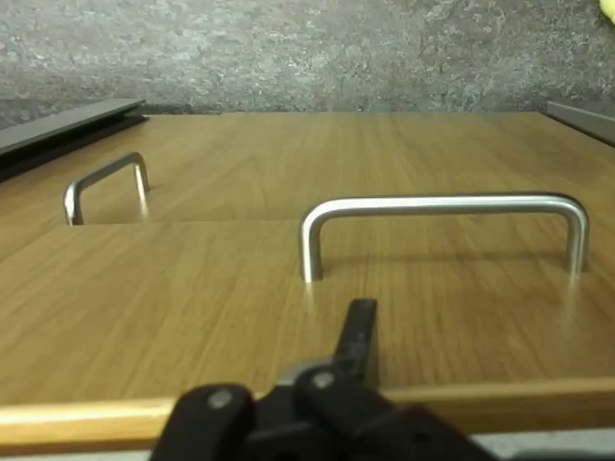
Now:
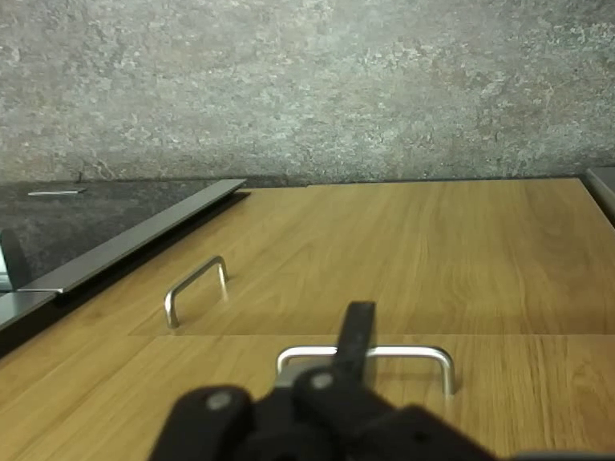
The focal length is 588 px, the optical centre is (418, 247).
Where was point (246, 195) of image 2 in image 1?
[143, 119]
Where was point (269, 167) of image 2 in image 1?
[168, 95]
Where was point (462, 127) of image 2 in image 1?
[403, 56]
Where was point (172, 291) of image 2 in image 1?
[75, 185]
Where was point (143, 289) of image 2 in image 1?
[18, 201]
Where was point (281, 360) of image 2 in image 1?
[303, 244]
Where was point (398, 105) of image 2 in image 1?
[329, 25]
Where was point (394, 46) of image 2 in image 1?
out of view
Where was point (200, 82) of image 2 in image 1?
out of view
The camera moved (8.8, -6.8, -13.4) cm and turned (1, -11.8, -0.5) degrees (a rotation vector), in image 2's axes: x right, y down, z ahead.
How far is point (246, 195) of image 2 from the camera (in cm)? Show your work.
Same point in image 1: (143, 119)
Lens distortion: small
Without the rotation = (143, 119) rotated by (-1, 11.8, 0.5) degrees = (281, 136)
Parallax in y = 136 − 195 = -59 px
Pixels from centre = 136 − 247 = -111 px
Depth = (focal length × move down − pixels from centre × move ahead) / parallax = (588 × (-6.8) − (-111) × (-13.4)) / (-59) = (-3998.4 − 1487.4) / (-59) = -5485.8 / (-59) = 93.0 cm
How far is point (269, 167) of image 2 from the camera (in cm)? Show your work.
Same point in image 1: (168, 95)
Lens distortion: small
Without the rotation = (168, 95) rotated by (-1, 11.8, 0.5) degrees = (303, 113)
Parallax in y = 113 − 167 = -54 px
Pixels from centre = 113 − 247 = -134 px
Depth = (focal length × move down − pixels from centre × move ahead) / parallax = (588 × (-6.8) − (-134) × (-13.4)) / (-54) = (-3998.4 − 1795.6) / (-54) = -5794 / (-54) = 107.3 cm
